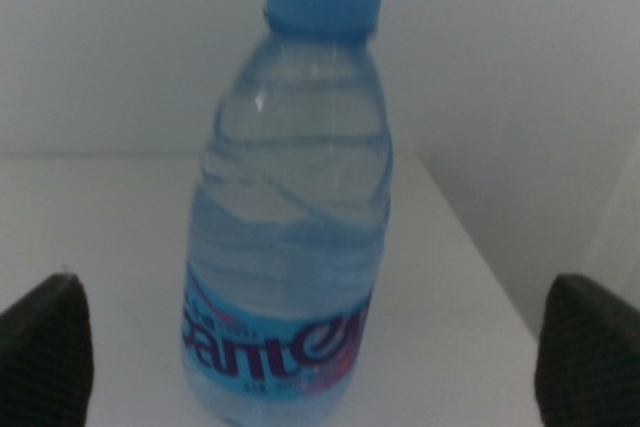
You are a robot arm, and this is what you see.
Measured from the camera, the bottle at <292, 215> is 20 cm away.
